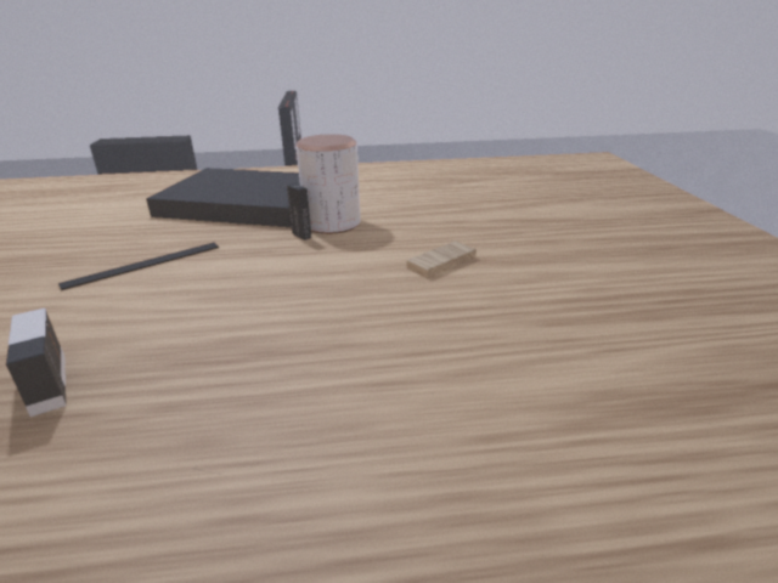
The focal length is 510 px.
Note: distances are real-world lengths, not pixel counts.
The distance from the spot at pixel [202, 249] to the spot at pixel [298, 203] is 12.6 centimetres.
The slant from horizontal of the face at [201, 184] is 0°.
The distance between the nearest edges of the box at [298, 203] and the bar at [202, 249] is 9.0 centimetres.
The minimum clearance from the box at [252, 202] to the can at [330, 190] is 0.6 centimetres.
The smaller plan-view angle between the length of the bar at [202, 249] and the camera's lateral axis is 37°.
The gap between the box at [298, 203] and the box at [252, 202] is 1.6 centimetres.
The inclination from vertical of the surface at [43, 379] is 0°.
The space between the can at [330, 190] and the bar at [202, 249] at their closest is 11.1 centimetres.
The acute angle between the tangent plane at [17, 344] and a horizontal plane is 0°.
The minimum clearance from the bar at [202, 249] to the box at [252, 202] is 6.7 centimetres.
